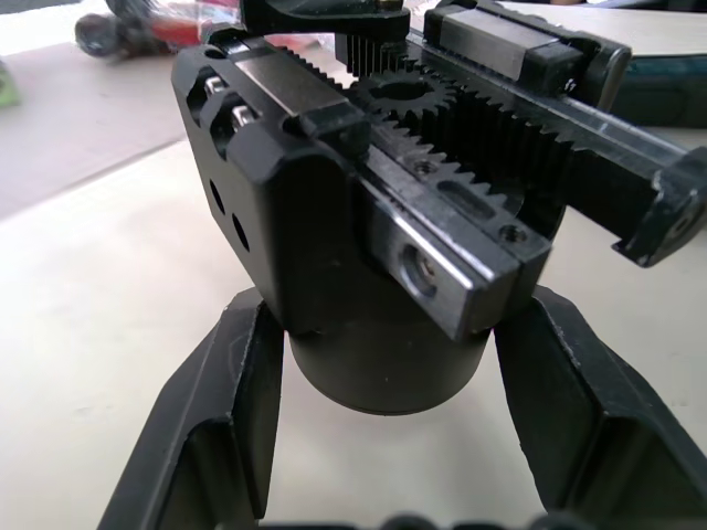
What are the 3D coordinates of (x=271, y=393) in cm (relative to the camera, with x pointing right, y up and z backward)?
(-1.4, -2.3, -7.6)

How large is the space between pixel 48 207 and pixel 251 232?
0.21 meters

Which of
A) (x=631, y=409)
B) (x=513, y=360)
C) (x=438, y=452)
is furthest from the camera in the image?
(x=438, y=452)

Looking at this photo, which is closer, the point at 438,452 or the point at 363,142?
the point at 363,142

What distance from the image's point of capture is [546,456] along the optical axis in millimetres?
68

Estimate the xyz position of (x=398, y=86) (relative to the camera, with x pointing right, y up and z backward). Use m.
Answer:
(0.008, 0.028, -0.071)

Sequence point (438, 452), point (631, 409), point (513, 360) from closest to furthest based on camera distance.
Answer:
point (631, 409) → point (513, 360) → point (438, 452)

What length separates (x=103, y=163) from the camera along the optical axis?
0.26 metres

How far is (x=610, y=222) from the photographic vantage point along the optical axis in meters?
0.06

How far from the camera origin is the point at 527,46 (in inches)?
2.60

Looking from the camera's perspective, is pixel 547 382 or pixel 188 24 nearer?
pixel 547 382

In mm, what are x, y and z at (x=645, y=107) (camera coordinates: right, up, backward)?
(172, 89, -253)

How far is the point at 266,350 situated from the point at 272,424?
14 millimetres

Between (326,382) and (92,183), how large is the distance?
0.700ft

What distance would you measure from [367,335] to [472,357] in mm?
26

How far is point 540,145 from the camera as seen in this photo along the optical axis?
0.06 m

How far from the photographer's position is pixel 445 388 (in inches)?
3.49

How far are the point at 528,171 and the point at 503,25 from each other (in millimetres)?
27

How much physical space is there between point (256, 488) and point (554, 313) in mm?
54

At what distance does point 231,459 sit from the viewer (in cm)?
6.0

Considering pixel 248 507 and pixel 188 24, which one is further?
pixel 188 24

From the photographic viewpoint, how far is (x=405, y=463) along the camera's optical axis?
105 millimetres

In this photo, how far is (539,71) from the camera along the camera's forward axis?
6.5 cm
